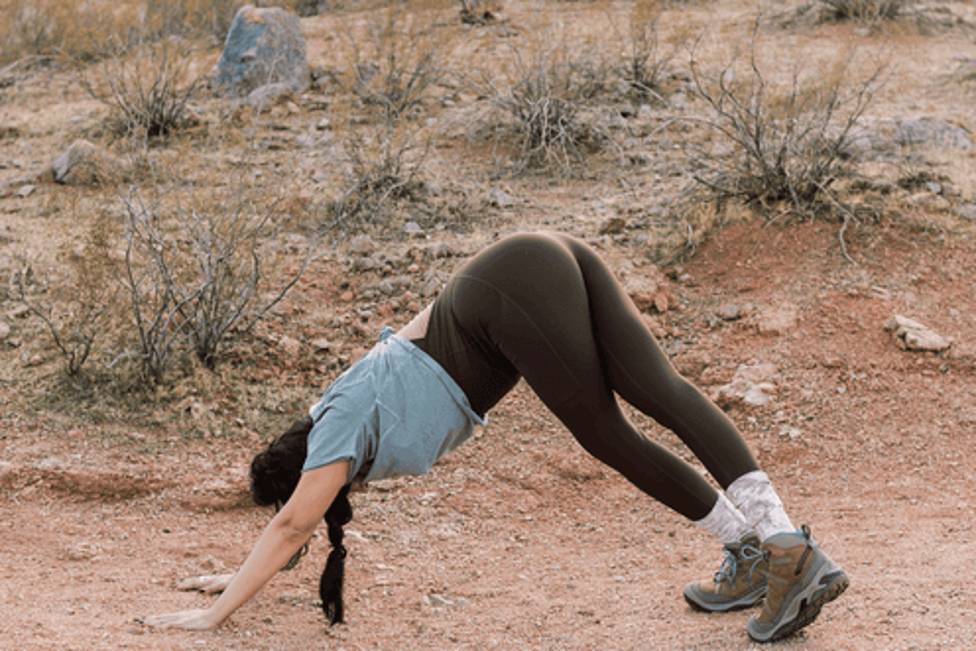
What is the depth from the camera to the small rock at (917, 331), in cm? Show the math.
Edges: (889, 320), (946, 349)
True size parallel to the image plane ≈ 28.9 cm
Apparent size = sqrt((946 - 889)^2 + (349 - 320)^2) = 64 px
Focal length ≈ 980 px
Distance = focal length * true size / apparent size = 980 * 28.9 / 64 = 442.5 cm
